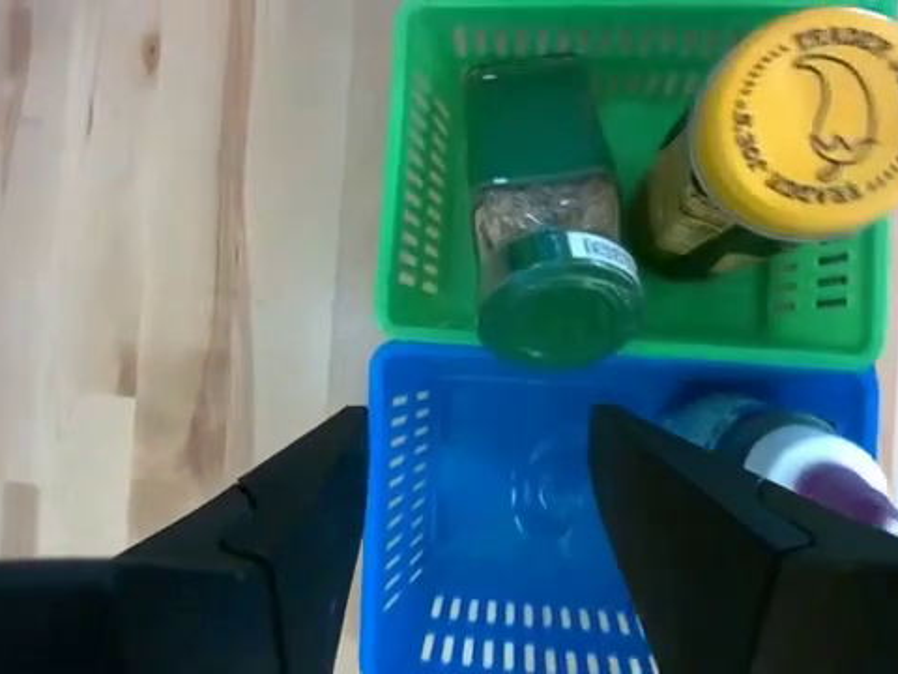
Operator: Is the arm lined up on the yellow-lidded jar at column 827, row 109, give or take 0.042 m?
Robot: No
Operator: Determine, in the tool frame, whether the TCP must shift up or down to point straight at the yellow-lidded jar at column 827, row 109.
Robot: Up
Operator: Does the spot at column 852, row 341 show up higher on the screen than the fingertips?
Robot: Yes
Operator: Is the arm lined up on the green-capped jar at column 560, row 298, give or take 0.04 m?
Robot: Yes
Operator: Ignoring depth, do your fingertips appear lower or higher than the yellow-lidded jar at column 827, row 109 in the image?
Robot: Lower
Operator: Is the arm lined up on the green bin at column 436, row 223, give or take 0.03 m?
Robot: Yes
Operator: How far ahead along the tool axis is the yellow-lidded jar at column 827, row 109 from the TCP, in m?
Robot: About 0.044 m
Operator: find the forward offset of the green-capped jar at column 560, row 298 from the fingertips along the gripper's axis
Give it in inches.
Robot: About 2.1 in
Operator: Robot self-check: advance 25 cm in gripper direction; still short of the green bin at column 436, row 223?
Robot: No
